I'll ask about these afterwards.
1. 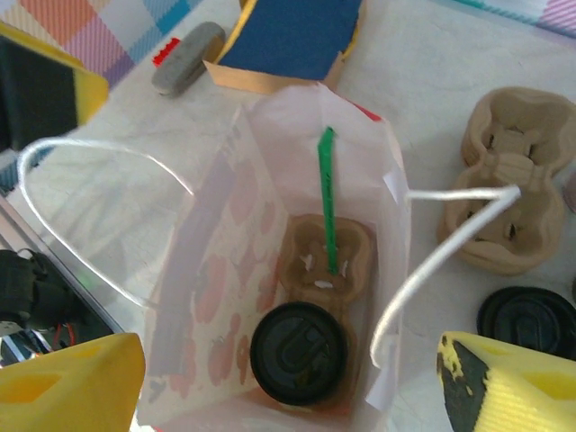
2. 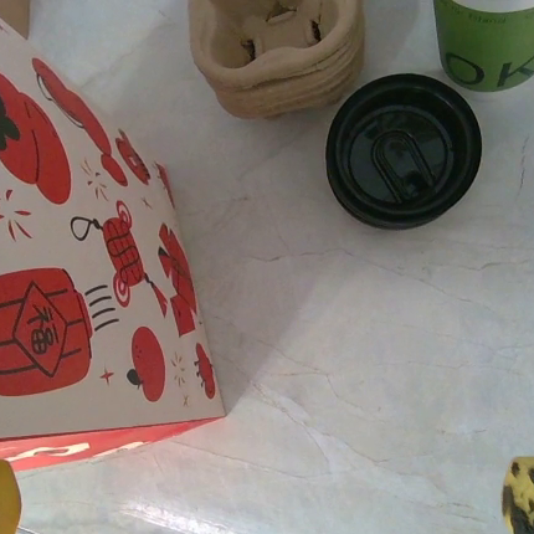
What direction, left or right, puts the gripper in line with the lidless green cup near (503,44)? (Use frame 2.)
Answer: right
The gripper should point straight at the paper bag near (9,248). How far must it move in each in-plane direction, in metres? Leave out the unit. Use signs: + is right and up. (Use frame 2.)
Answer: -0.084, +0.015
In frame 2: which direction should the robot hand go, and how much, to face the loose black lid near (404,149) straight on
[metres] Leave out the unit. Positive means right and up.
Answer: +0.094, +0.022
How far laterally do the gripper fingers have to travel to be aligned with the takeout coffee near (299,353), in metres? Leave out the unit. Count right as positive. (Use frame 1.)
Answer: +0.011
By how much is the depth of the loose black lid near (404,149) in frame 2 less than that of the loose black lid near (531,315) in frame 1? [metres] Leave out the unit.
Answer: 0.058
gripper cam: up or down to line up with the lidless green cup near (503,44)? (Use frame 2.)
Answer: up
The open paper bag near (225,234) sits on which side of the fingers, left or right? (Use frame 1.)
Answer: left
